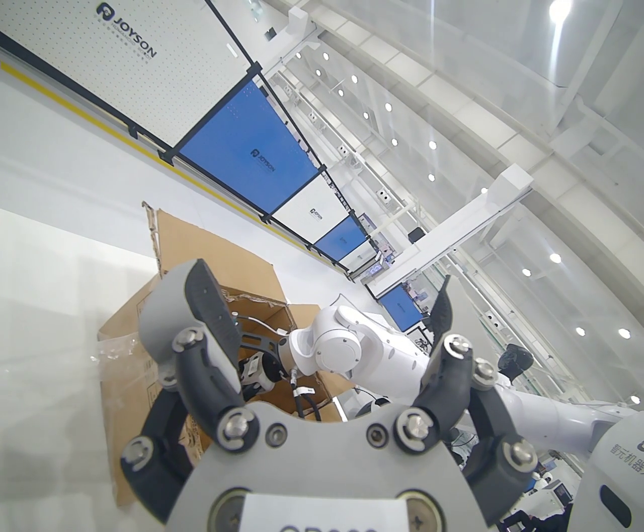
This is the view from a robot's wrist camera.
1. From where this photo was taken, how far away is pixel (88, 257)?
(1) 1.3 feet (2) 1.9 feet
(1)
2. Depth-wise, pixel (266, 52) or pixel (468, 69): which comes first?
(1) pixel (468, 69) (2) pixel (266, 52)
(1)
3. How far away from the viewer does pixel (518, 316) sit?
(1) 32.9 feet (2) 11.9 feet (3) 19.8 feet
(3)
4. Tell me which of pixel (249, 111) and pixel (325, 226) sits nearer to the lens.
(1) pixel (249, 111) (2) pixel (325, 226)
(1)
